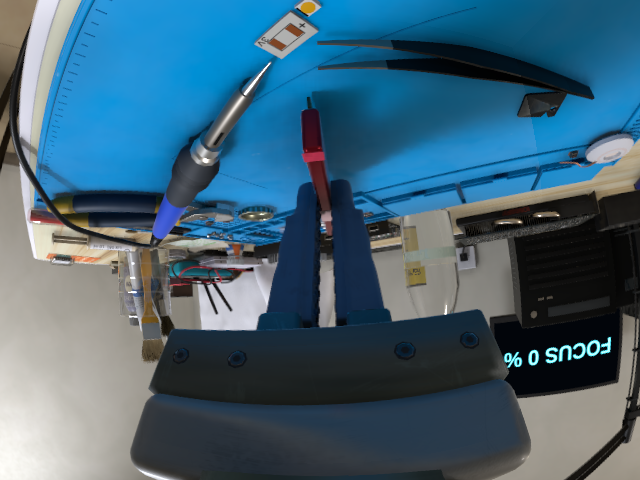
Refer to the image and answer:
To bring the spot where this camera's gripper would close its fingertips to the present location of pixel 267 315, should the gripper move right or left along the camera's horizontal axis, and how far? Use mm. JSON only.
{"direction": "left", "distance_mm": 18}

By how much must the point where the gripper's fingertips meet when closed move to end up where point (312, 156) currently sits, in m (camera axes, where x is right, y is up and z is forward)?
(-0.006, 0.001, -0.071)

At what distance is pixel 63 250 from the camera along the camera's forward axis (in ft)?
1.15

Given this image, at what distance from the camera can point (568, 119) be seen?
0.338ft

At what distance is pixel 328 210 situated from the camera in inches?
6.05

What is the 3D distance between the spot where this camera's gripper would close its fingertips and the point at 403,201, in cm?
9.4

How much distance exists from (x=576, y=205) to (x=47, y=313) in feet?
7.08

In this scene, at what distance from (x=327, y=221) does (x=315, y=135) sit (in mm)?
86

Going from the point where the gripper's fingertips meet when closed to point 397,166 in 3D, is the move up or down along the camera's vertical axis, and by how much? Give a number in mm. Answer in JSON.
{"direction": "up", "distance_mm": 20}

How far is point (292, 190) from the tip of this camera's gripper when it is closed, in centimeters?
4.7

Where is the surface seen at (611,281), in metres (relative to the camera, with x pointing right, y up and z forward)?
(0.590, -0.084, 0.355)

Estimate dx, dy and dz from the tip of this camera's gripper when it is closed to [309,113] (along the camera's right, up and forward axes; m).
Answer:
(-0.007, 0.018, -0.072)

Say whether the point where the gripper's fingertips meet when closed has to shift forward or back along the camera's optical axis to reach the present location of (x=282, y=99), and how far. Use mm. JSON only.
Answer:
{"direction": "back", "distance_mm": 66}

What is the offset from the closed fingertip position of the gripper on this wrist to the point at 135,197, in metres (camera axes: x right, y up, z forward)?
(-0.132, 0.002, 0.002)

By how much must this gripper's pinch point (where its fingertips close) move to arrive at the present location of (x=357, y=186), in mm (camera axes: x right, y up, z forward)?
(25, 12, 42)

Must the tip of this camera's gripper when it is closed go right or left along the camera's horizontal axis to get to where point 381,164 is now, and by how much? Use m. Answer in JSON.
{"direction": "right", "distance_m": 0.035}

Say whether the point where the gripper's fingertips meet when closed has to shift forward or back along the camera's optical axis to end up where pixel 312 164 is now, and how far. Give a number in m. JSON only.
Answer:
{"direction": "back", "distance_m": 0.065}

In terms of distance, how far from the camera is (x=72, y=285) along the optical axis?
1.26 m

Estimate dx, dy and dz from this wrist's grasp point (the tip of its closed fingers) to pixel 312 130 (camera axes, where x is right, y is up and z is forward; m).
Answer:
(-0.006, 0.010, -0.073)
